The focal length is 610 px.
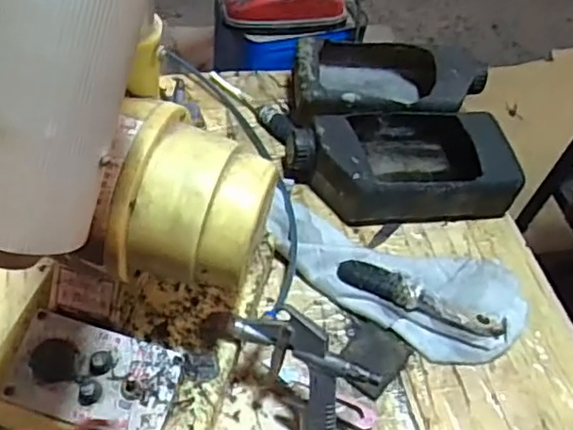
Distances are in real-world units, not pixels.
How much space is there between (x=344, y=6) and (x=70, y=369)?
0.856 metres

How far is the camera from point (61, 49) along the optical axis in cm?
22.0

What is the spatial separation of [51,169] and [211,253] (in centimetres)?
15.7

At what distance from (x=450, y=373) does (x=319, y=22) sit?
722 mm

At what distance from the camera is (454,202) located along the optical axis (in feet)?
2.067

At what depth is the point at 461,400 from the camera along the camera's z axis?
531mm

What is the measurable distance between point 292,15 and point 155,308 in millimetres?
728

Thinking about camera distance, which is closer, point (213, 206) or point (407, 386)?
point (213, 206)

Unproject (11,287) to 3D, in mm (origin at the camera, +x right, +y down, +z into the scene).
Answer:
(-246, 65, 537)

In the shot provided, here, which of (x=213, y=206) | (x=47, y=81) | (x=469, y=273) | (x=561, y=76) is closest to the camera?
(x=47, y=81)

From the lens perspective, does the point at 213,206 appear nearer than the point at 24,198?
No

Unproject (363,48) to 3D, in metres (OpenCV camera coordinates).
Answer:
(0.093, -0.203, 0.754)

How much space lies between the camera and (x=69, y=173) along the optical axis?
23.9 centimetres

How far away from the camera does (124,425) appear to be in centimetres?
40.9

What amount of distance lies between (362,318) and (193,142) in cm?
25.6

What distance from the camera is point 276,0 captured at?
1057mm

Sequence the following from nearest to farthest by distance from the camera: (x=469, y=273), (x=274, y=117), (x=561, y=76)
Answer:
(x=469, y=273) < (x=274, y=117) < (x=561, y=76)

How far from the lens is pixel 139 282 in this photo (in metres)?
0.492

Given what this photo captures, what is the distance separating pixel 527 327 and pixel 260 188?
0.338 metres

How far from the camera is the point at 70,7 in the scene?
0.216m

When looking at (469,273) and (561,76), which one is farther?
(561,76)

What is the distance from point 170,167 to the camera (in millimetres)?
371

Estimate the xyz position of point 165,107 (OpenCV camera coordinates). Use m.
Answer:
(-0.078, -0.070, 0.393)
